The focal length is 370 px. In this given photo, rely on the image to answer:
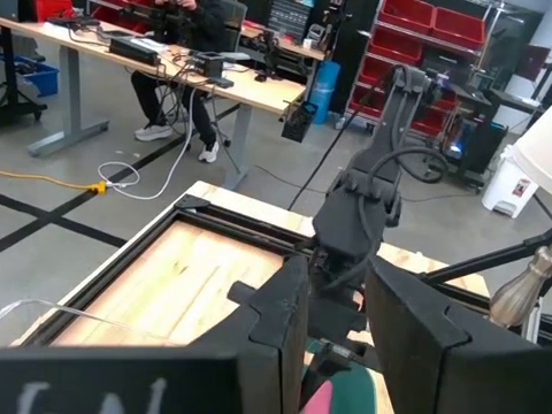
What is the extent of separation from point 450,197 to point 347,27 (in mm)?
2371

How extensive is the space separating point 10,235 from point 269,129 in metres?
2.714

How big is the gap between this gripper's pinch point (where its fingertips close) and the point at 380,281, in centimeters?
2.1

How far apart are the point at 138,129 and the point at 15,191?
1293 millimetres

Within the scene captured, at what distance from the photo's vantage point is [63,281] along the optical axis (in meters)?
1.760

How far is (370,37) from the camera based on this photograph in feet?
14.373

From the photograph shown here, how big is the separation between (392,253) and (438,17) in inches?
171.17

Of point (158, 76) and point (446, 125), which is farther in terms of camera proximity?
point (446, 125)

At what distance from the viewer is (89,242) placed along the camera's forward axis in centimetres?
202.4

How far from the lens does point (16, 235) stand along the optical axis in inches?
76.87

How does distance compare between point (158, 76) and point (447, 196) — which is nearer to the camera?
point (158, 76)

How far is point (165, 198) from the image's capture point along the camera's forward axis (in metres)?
2.536

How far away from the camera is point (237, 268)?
729 mm

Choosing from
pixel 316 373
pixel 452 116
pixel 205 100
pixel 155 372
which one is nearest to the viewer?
pixel 155 372

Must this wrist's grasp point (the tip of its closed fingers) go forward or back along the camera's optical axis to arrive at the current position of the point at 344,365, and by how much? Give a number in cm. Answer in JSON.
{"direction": "forward", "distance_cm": 26.4}

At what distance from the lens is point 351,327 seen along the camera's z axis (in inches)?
13.63

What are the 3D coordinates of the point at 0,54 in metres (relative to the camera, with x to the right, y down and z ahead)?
(-1.860, -1.033, 2.664)

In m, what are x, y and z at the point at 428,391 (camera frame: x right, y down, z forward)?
(0.027, 0.033, 0.064)

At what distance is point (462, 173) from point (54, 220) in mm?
3909

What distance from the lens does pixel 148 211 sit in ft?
7.795

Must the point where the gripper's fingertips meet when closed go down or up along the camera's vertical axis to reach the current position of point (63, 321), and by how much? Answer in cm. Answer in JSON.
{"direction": "down", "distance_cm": 14.0}

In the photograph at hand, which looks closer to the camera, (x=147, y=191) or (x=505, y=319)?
(x=505, y=319)

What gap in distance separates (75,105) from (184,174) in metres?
0.928

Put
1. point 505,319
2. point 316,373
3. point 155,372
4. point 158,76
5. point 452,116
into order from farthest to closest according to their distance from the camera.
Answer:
point 452,116, point 158,76, point 505,319, point 316,373, point 155,372

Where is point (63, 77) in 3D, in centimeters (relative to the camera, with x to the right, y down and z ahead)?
(-148.4, -90.9, 272.6)

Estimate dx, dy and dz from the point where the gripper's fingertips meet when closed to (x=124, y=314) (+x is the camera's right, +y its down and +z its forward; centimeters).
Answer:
(-24.8, 14.4, 47.5)

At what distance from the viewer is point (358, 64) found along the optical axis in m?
4.551
